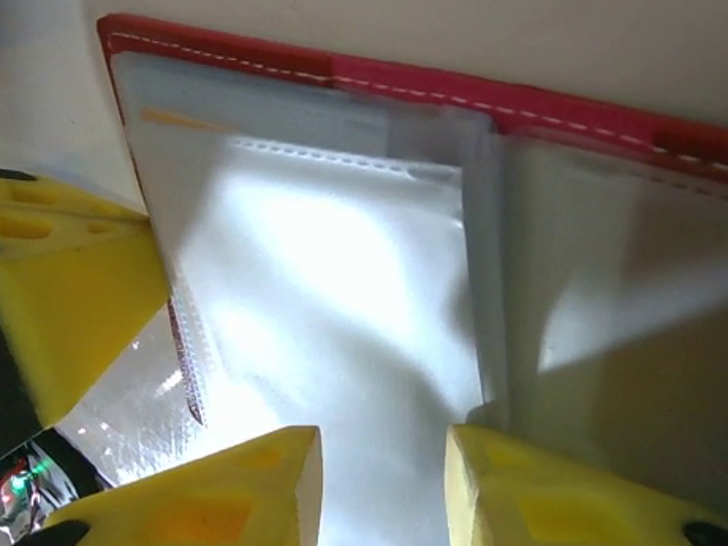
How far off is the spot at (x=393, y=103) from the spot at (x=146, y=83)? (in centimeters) They're about 5.1 centimeters apart.
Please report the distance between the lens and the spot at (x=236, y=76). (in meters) Depth: 0.093 meters.
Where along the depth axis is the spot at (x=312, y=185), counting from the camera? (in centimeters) It's 8.8 centimeters away.
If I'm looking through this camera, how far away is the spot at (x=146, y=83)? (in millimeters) Its depth is about 105 millimeters.
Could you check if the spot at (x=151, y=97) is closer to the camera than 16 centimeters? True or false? true
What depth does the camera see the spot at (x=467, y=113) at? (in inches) Its depth is about 2.8 inches.
